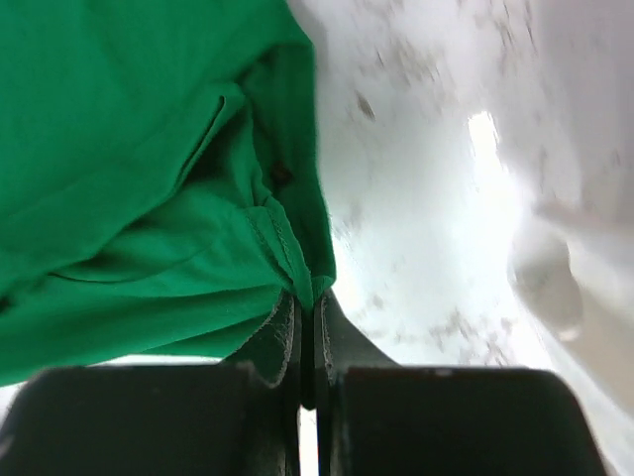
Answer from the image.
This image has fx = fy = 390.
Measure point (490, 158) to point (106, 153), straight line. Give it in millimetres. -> 215
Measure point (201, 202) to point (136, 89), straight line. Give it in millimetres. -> 75
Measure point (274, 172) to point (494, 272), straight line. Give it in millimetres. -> 136
